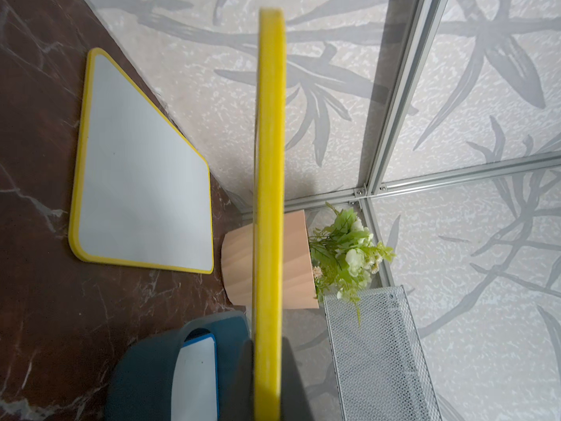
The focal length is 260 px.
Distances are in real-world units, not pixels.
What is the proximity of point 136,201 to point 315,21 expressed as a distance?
32.4 cm

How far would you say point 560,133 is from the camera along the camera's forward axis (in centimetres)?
68.0

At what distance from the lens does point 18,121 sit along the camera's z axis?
0.18m

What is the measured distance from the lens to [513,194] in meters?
0.75

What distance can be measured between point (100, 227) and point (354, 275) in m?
0.45

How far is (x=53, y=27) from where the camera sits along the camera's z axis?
0.21m

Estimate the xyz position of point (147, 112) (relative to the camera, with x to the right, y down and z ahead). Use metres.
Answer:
(-0.181, -0.125, 0.343)

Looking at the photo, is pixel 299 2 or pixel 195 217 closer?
pixel 299 2

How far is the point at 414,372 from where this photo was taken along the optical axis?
24.40 inches

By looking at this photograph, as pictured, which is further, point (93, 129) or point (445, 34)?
point (445, 34)

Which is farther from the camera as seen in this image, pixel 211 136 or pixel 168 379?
pixel 211 136

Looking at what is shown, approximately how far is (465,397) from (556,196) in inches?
20.67

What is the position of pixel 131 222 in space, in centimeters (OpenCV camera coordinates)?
(-16.5, 1.3, 28.2)

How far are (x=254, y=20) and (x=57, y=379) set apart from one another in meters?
0.41

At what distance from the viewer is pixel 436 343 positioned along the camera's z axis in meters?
0.67

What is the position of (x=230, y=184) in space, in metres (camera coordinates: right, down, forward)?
(-0.135, -0.066, 0.700)

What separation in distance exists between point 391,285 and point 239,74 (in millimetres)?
579

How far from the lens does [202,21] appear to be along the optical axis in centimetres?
33.6

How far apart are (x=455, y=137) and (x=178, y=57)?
2.023 feet

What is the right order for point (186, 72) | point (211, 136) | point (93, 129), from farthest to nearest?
point (211, 136) > point (186, 72) > point (93, 129)

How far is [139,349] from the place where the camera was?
228 mm

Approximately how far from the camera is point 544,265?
686 millimetres

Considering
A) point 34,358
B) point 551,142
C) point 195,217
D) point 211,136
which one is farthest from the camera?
point 551,142
